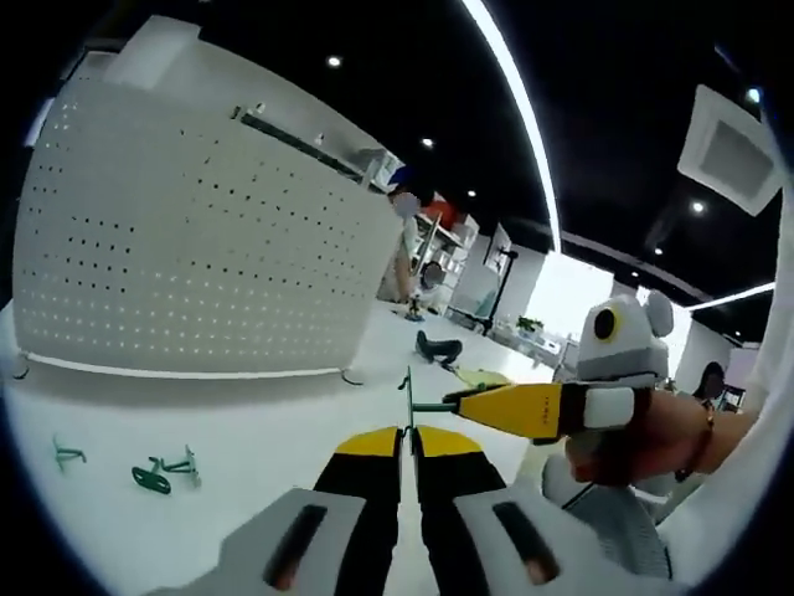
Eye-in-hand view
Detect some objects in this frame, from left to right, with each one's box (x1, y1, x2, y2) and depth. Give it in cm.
black object: [239, 113, 383, 195]; 147.8 cm
black object: [416, 330, 463, 368]; 93.3 cm
yellow-green cloth: [455, 369, 511, 387]; 83.6 cm
green potted plant: [516, 317, 543, 334]; 369.1 cm
black object: [594, 309, 617, 340]; 15.4 cm

